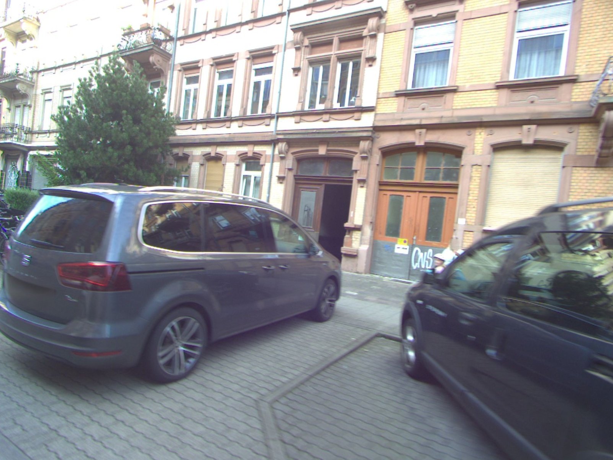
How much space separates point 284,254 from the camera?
470 centimetres

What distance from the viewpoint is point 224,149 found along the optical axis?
15116mm

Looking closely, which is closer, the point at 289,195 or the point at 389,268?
the point at 389,268

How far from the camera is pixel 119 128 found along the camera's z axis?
14676 mm

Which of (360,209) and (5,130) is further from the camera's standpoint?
(5,130)

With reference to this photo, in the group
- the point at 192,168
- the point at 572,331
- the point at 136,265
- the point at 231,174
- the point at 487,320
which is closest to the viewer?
the point at 572,331

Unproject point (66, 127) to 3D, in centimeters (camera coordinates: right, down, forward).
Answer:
(-837, -343, 1304)

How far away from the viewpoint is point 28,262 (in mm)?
2973

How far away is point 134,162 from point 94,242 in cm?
1244

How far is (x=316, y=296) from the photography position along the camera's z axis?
541cm

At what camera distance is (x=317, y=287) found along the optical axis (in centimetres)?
539

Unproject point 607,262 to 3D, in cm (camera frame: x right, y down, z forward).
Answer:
(132, 14, 170)

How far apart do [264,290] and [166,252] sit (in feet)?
4.79

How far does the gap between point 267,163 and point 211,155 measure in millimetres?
2926

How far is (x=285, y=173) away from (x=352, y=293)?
20.1 ft

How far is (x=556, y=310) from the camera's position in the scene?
237 cm

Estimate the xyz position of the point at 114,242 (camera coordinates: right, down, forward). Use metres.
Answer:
(-1.48, 0.09, 2.88)

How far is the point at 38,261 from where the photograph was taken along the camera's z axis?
9.73ft

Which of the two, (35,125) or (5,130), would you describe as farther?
(5,130)

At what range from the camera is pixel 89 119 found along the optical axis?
12.9 metres

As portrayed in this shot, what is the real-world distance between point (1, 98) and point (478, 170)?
28.7 meters

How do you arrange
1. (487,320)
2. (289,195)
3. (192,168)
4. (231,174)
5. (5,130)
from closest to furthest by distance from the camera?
1. (487,320)
2. (289,195)
3. (231,174)
4. (192,168)
5. (5,130)

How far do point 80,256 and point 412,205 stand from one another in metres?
10.2
